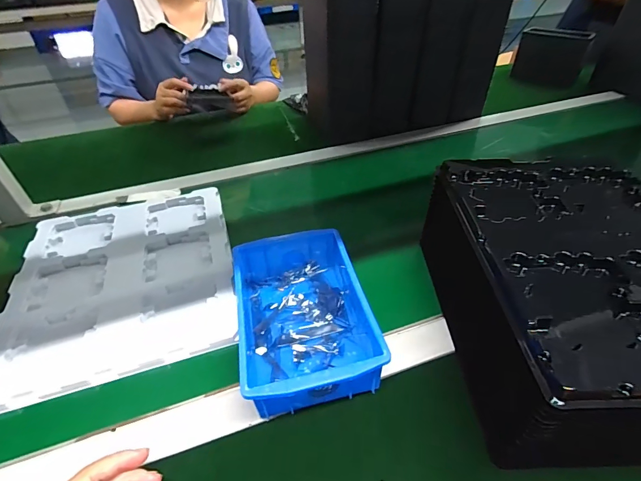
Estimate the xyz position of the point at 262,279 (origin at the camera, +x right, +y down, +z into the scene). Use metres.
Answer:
(-0.077, 0.051, 0.475)

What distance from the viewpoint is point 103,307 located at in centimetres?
44.4

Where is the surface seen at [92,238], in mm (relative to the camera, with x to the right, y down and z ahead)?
(-356, -3, 565)

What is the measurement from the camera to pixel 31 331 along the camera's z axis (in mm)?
429

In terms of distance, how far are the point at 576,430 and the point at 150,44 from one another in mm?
1128

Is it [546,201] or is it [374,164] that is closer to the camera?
[546,201]

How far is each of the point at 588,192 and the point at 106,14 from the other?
1064 mm

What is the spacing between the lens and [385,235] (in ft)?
1.795

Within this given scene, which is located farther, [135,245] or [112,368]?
[135,245]

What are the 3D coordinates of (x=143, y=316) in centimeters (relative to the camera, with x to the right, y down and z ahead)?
(-21.2, 9.2, 43.3)

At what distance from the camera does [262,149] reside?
791 millimetres

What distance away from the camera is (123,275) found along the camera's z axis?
0.484 metres

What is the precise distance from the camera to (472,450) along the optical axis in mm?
323

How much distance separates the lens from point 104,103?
98.2cm

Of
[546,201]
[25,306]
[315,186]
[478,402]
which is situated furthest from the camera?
[315,186]

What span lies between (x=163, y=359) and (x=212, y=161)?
501mm

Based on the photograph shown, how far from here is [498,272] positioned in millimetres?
298

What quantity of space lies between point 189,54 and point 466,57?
69.6 cm

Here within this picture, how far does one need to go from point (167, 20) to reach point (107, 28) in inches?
5.66

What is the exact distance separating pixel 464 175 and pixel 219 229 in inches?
13.88

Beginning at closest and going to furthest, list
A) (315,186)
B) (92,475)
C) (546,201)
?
(92,475) < (546,201) < (315,186)

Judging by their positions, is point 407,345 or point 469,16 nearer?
point 407,345

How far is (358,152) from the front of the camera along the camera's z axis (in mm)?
730
